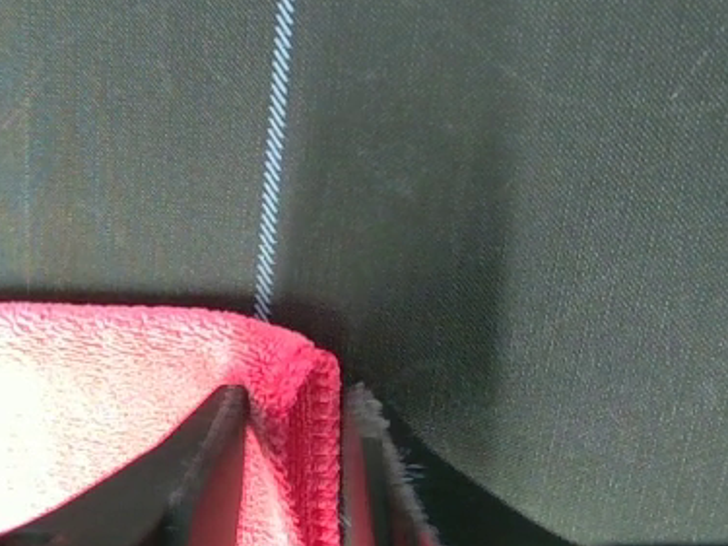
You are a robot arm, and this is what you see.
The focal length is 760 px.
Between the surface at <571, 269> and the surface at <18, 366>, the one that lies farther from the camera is the surface at <18, 366>.
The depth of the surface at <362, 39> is 13.7 centimeters.
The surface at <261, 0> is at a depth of 13.9 centimeters.
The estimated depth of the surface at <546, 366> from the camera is 14.2 centimeters.
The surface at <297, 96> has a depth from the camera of 14.1 centimeters.
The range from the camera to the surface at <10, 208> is 16.0 centimeters.
